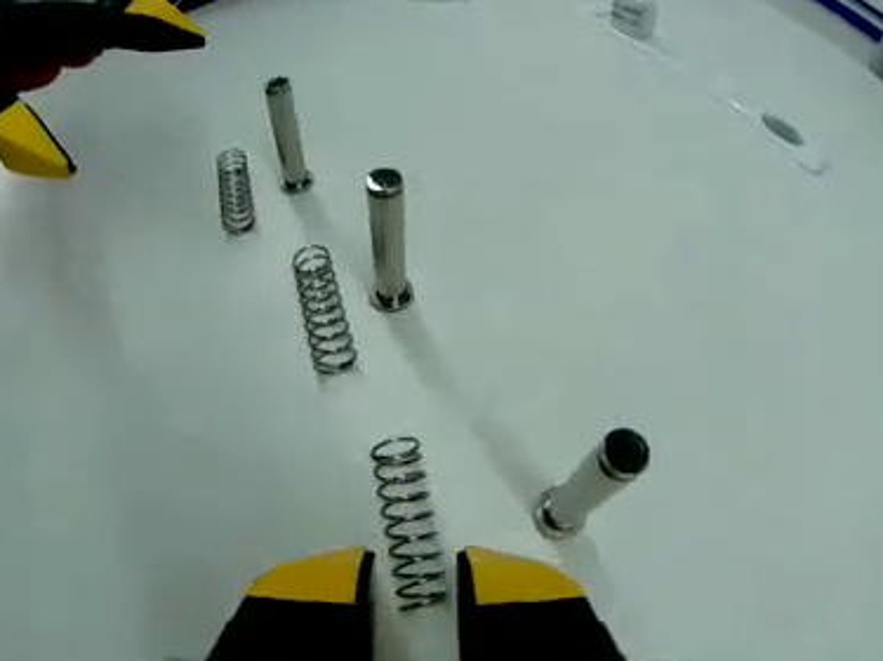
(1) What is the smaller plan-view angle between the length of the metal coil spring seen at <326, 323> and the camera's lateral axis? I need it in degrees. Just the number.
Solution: 71
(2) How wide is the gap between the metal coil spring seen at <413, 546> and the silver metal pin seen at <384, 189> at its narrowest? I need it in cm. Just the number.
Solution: 5.0
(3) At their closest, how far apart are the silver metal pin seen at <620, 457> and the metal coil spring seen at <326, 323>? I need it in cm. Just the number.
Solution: 7.7
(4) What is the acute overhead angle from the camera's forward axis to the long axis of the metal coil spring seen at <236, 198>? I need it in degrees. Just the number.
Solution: 25
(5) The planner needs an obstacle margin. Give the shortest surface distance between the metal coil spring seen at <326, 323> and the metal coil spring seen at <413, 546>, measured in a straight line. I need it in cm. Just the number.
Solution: 2.9
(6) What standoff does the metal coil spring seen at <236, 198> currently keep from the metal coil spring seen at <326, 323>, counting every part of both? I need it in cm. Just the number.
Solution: 3.0
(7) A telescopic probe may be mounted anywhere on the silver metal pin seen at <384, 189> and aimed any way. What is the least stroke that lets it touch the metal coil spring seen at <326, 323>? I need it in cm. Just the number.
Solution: 1.1
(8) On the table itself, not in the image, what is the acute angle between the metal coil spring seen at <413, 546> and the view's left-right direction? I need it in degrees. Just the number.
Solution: 77
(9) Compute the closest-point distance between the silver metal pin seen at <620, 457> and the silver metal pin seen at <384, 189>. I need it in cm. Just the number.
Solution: 8.5
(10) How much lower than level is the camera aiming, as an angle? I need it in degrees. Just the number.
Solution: 56
